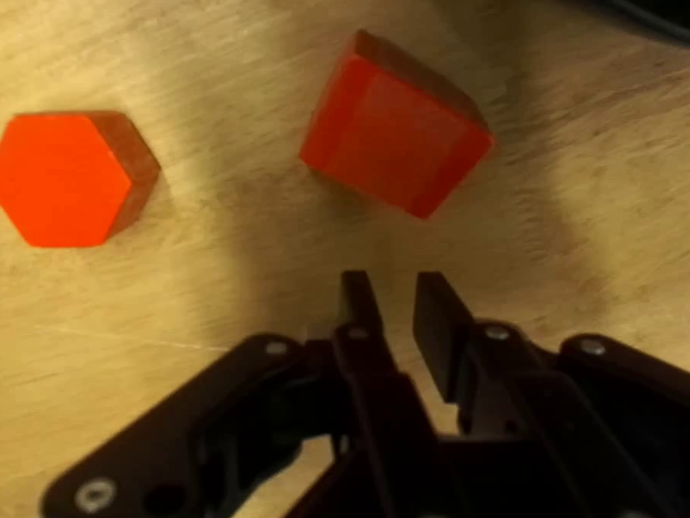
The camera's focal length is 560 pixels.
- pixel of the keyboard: Keyboard not found.
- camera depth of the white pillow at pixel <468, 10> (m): Not in frame.
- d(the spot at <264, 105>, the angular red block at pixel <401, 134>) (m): 0.047
